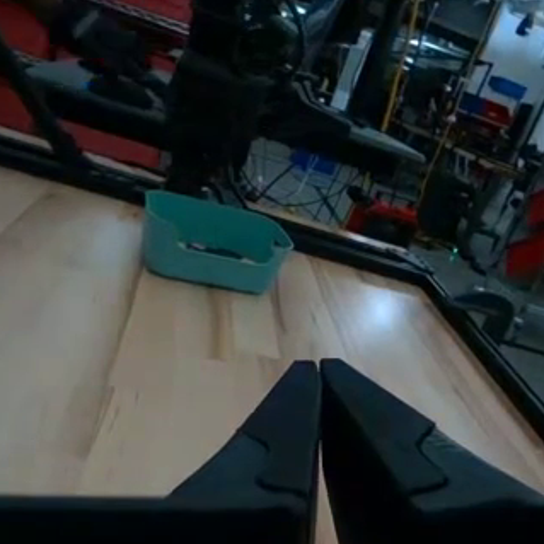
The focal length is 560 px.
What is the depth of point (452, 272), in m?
4.068
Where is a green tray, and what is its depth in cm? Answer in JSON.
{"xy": [214, 239], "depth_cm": 64.4}
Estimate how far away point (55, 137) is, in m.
0.690
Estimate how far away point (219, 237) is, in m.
0.644
